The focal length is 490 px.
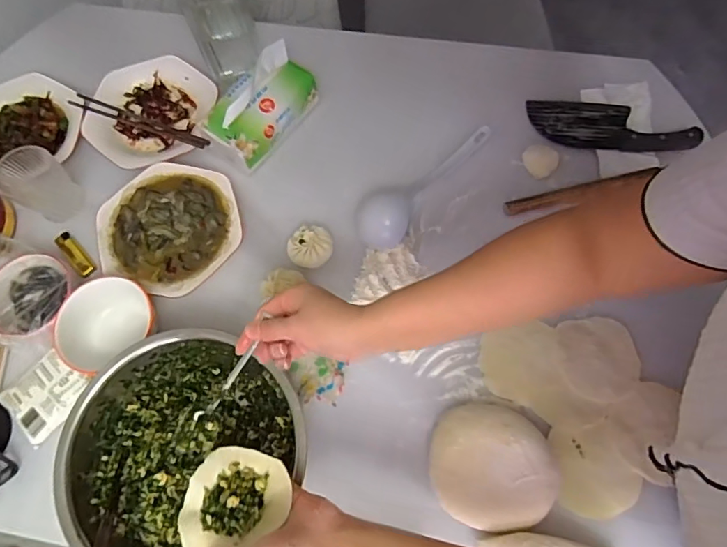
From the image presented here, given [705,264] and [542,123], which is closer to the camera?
[705,264]

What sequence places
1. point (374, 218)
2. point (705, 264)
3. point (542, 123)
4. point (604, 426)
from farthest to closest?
point (542, 123) → point (374, 218) → point (604, 426) → point (705, 264)

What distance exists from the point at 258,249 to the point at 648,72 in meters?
0.710

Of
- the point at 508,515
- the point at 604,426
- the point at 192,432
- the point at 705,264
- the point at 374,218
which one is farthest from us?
the point at 374,218

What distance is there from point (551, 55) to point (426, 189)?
0.346 m

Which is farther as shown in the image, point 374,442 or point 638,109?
point 638,109

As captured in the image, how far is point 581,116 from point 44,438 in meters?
0.904

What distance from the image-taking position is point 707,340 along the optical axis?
0.358m

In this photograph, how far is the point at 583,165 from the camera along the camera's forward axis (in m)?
0.758

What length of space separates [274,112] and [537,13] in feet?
3.923

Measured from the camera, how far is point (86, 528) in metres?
0.548

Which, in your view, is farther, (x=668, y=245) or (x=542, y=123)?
(x=542, y=123)

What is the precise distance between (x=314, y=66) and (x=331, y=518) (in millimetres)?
692

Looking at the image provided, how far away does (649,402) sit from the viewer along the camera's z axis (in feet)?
2.093

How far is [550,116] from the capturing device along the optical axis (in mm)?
797

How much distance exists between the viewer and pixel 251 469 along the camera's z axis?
48.4 centimetres

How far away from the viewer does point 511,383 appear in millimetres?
643

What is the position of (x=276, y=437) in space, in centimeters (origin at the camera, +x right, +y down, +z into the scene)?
(-10.0, 18.8, 57.0)

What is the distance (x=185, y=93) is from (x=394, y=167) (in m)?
0.375

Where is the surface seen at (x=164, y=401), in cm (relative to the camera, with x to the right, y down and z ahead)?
(-25.0, 16.1, 62.0)

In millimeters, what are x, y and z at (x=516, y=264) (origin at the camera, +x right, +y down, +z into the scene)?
(129, -7, 417)

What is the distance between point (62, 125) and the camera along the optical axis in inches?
31.73

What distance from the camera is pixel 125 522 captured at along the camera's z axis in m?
0.553
